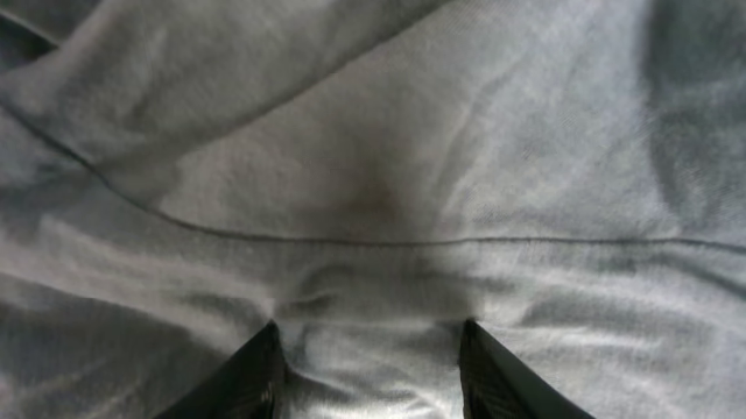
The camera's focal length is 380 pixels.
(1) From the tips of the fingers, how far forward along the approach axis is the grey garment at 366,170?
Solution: 1.3 centimeters.
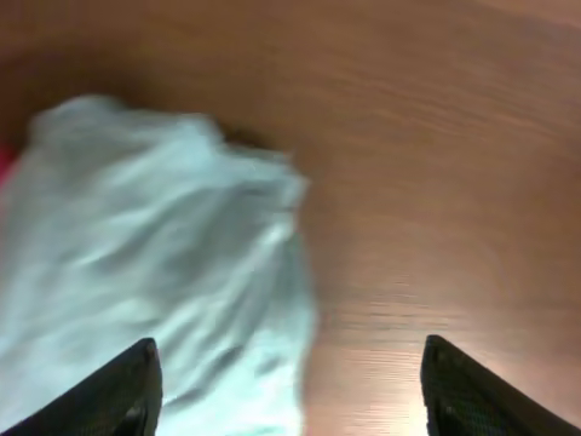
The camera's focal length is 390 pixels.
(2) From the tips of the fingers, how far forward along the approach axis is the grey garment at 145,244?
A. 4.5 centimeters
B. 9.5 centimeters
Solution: B
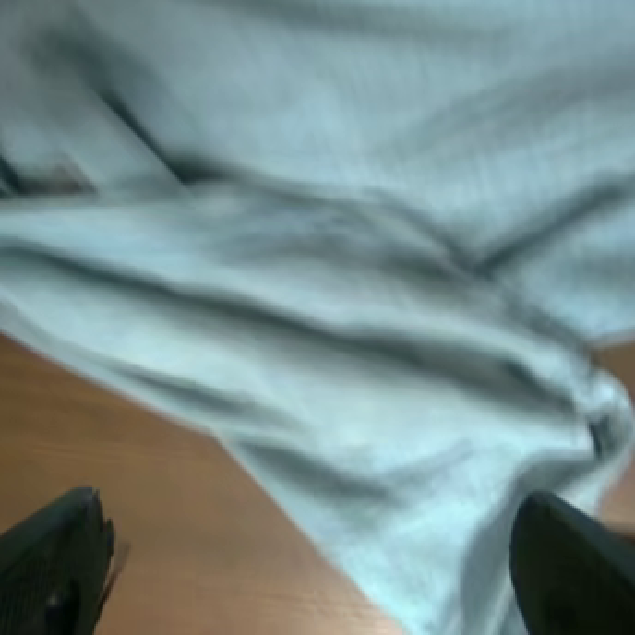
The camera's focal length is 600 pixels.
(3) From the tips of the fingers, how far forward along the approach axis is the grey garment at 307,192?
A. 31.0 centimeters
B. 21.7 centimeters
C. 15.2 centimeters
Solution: C
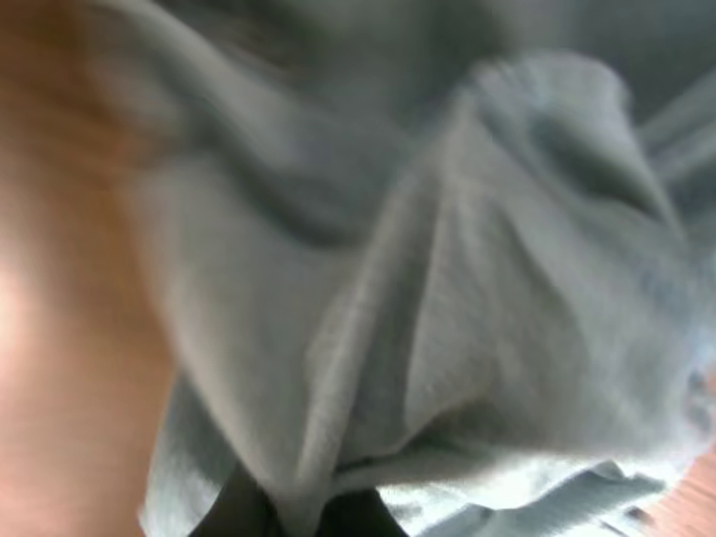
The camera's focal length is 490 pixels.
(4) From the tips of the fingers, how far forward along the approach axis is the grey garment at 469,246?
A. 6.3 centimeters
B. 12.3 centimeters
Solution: A
